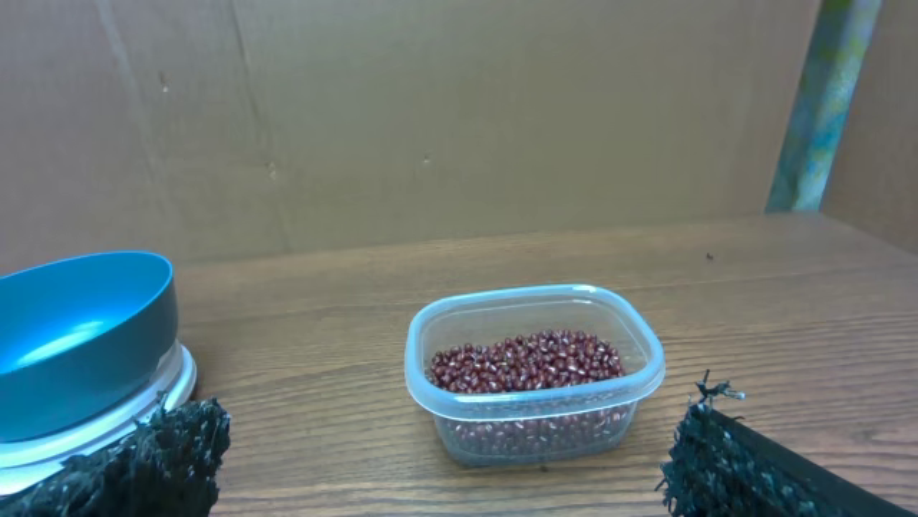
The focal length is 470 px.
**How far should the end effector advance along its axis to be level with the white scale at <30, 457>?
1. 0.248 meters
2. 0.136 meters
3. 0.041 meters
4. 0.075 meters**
2

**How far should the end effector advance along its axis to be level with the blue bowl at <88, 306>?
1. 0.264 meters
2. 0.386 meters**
1

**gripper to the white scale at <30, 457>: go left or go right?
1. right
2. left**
2

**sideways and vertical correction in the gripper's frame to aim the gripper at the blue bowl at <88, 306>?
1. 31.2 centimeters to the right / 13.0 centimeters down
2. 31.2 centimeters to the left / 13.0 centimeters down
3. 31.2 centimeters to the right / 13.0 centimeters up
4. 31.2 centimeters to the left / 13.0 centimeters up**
2

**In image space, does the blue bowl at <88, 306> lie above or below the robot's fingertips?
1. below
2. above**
2

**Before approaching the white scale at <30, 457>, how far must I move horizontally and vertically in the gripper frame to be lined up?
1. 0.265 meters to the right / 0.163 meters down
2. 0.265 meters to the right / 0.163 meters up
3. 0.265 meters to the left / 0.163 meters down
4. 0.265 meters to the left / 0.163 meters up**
3

